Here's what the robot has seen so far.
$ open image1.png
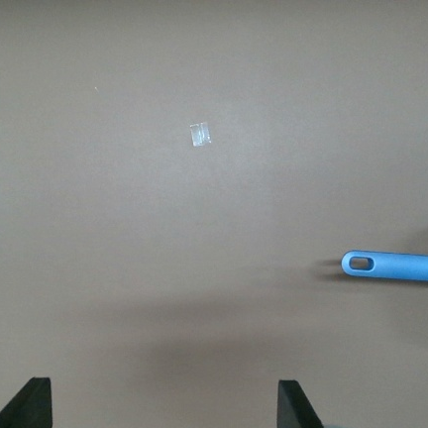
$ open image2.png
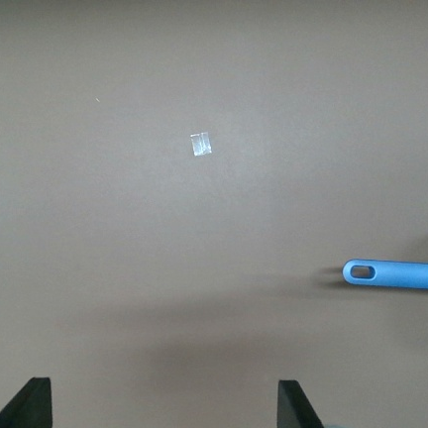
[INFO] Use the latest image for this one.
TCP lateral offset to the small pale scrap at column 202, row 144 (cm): right by 2.7
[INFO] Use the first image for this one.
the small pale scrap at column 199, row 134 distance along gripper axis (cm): 38.1
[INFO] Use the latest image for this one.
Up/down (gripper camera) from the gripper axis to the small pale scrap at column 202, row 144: up
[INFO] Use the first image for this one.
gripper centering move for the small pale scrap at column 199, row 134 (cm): right by 2.2 and up by 17.8
